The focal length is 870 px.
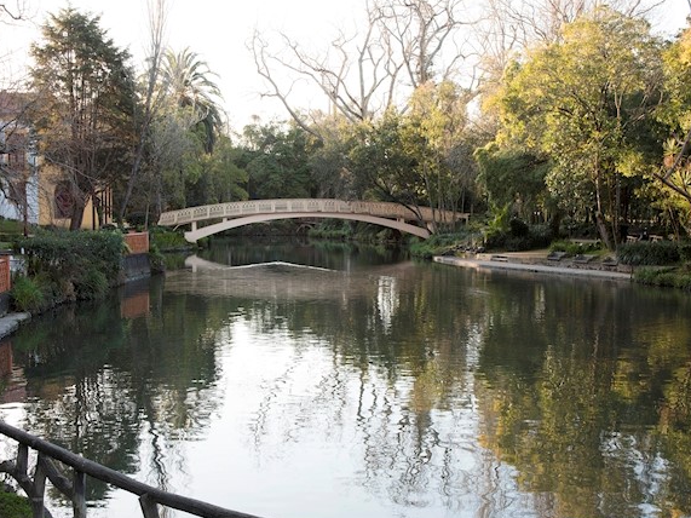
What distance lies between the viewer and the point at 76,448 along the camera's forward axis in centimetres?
902

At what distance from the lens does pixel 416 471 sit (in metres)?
8.59

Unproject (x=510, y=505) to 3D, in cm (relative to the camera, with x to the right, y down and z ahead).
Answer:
(145, 217, 770)

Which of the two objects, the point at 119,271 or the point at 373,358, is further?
the point at 119,271

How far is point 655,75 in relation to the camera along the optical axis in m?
27.3

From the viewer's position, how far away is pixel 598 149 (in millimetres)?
27594

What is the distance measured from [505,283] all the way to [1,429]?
78.8 ft

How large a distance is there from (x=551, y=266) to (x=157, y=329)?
19.6m

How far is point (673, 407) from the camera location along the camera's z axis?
1127 cm

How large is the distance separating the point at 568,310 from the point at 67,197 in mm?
27538

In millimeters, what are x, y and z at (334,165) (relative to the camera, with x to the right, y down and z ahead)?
(-713, -6041, 56036)

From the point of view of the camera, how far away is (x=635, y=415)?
10.8 meters

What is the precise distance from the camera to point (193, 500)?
4.66 metres

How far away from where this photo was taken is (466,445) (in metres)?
9.41

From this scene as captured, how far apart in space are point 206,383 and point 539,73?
1935cm

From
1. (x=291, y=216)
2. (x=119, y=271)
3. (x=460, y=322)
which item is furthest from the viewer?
(x=291, y=216)

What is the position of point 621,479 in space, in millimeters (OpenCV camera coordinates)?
(2622, 2103, 8363)

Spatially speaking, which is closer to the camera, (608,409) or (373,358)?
(608,409)

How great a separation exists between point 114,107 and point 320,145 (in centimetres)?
3164

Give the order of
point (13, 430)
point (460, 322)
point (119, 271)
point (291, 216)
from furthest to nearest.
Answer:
point (291, 216) → point (119, 271) → point (460, 322) → point (13, 430)

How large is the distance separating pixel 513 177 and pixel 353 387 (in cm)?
2449

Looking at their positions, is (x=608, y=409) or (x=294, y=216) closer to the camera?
(x=608, y=409)

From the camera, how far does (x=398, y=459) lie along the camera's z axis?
8983 millimetres
